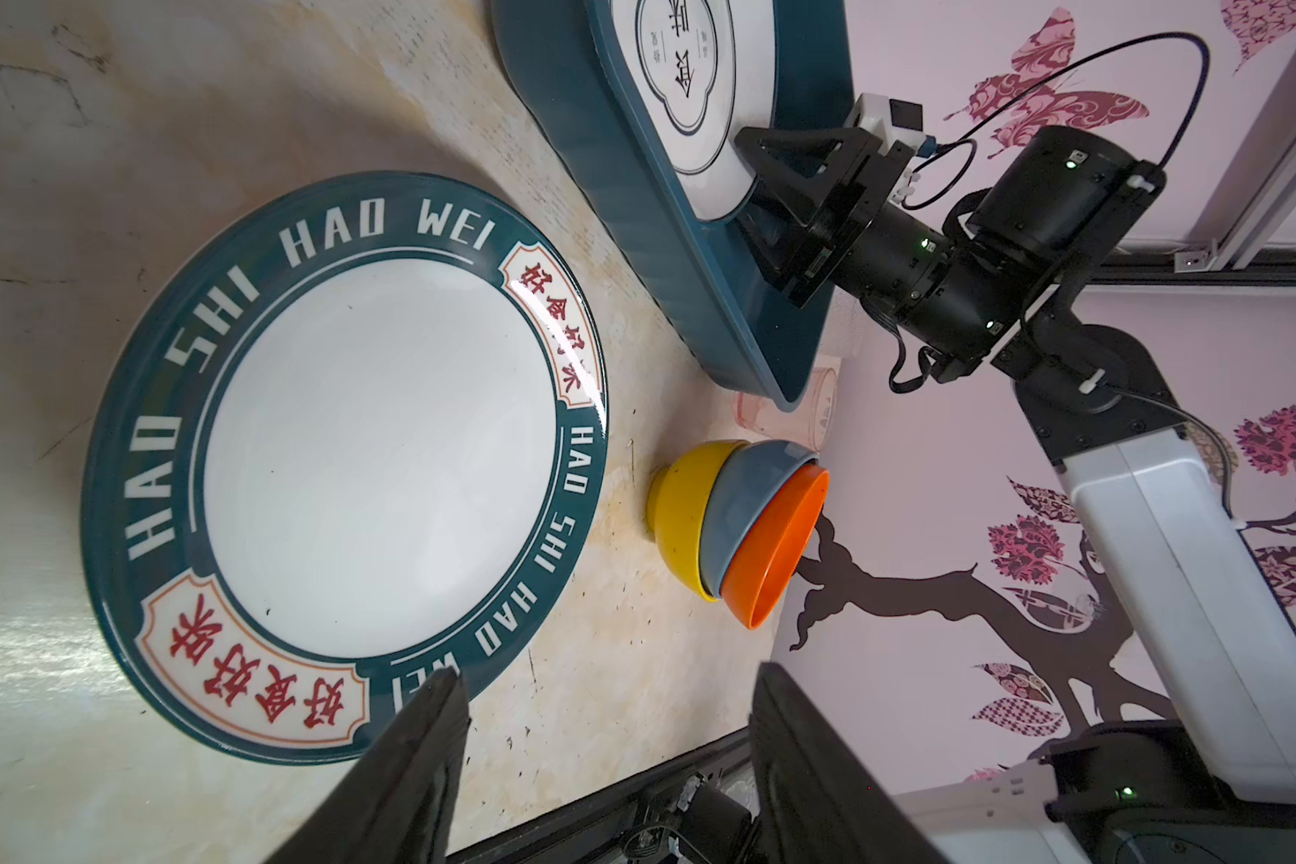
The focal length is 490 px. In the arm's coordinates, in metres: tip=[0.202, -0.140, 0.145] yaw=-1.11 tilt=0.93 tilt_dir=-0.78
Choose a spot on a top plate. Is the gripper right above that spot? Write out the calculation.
Top plate: at (349, 453)
Going straight down, the gripper lands at: (307, 526)
Gap right in the image ≈ 0.016 m
Gap up in the image ≈ 0.021 m
Image right, in the arm's axes = (cos(yaw), sin(yaw)) = (cos(-1.11), sin(-1.11)) = (0.445, -0.896)
Image up, in the arm's axes = (-sin(yaw), cos(yaw)) = (0.896, 0.445)
Move = gap right · image right + gap up · image up = 0.016 · (0.445, -0.896) + 0.021 · (0.896, 0.445) = (0.026, -0.005) m
Goal = tip + move = (0.202, -0.140) + (0.026, -0.005) = (0.228, -0.145) m
Length of the move = √(0.026² + (-0.005)²) = 0.026 m
Lined up (within 0.02 m)? 0.026 ≥ 0.02, so no
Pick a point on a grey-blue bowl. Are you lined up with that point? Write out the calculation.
Grey-blue bowl: at (755, 471)
Going straight down, the gripper lands at: (307, 526)
Gap right in the image ≈ 0.231 m
Gap up in the image ≈ -0.024 m (as if seen from straight overhead; perspective puts the point's pixel above the landing spot)
Image right, in the arm's axes = (cos(yaw), sin(yaw)) = (cos(-1.11), sin(-1.11)) = (0.445, -0.896)
Image up, in the arm's axes = (-sin(yaw), cos(yaw)) = (0.896, 0.445)
Move = gap right · image right + gap up · image up = 0.231 · (0.445, -0.896) + (-0.024) · (0.896, 0.445) = (0.081, -0.218) m
Goal = tip + move = (0.202, -0.140) + (0.081, -0.218) = (0.283, -0.358) m
Length of the move = √(0.081² + (-0.218)²) = 0.233 m
Lined up (within 0.02 m)? 0.233 ≥ 0.02, so no
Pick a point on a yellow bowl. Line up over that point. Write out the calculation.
Yellow bowl: at (681, 484)
Going straight down, the gripper lands at: (307, 526)
Gap right in the image ≈ 0.226 m
Gap up in the image ≈ -0.041 m (as if seen from straight overhead; perspective puts the point's pixel above the landing spot)
Image right, in the arm's axes = (cos(yaw), sin(yaw)) = (cos(-1.11), sin(-1.11)) = (0.445, -0.896)
Image up, in the arm's axes = (-sin(yaw), cos(yaw)) = (0.896, 0.445)
Move = gap right · image right + gap up · image up = 0.226 · (0.445, -0.896) + (-0.041) · (0.896, 0.445) = (0.064, -0.221) m
Goal = tip + move = (0.202, -0.140) + (0.064, -0.221) = (0.266, -0.361) m
Length of the move = √(0.064² + (-0.221)²) = 0.230 m
Lined up to begin with (within 0.02 m)? 0.230 ≥ 0.02, so no
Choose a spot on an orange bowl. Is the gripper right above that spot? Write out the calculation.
Orange bowl: at (769, 551)
Going straight down, the gripper lands at: (307, 526)
Gap right in the image ≈ 0.208 m
Gap up in the image ≈ -0.061 m
Image right, in the arm's axes = (cos(yaw), sin(yaw)) = (cos(-1.11), sin(-1.11)) = (0.445, -0.896)
Image up, in the arm's axes = (-sin(yaw), cos(yaw)) = (0.896, 0.445)
Move = gap right · image right + gap up · image up = 0.208 · (0.445, -0.896) + (-0.061) · (0.896, 0.445) = (0.038, -0.214) m
Goal = tip + move = (0.202, -0.140) + (0.038, -0.214) = (0.240, -0.354) m
Length of the move = √(0.038² + (-0.214)²) = 0.217 m
Lined up (within 0.02 m)? 0.217 ≥ 0.02, so no
